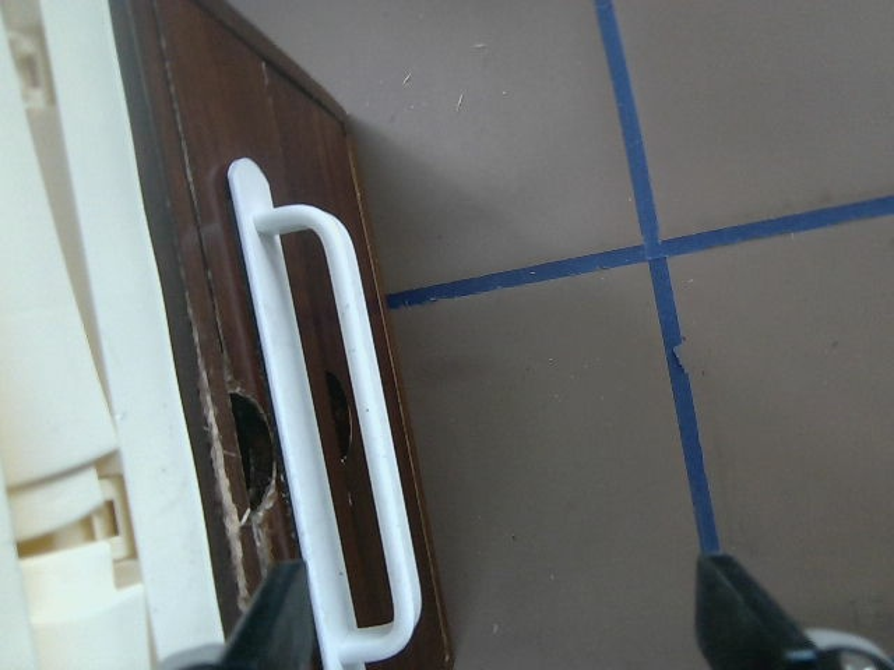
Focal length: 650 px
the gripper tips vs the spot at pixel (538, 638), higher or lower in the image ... higher
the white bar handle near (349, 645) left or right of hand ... left
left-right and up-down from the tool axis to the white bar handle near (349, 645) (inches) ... 1.9 left, 2.4 down
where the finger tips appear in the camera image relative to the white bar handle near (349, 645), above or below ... above
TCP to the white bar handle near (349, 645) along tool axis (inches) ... 2.6
